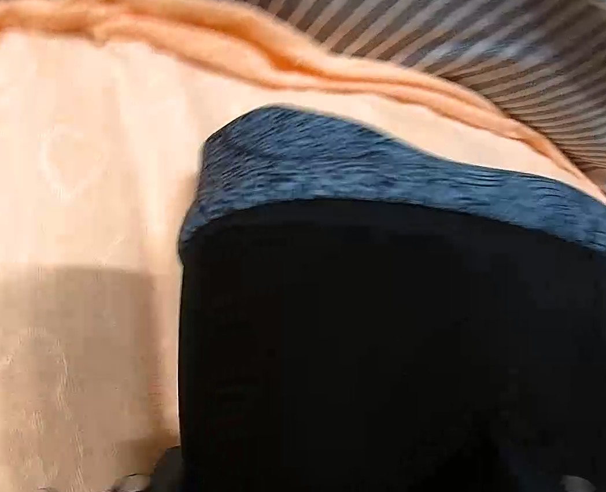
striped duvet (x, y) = (468, 19)
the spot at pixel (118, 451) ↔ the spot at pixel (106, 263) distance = 70 mm.
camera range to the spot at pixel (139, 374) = 117 mm.
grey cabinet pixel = Not in view.
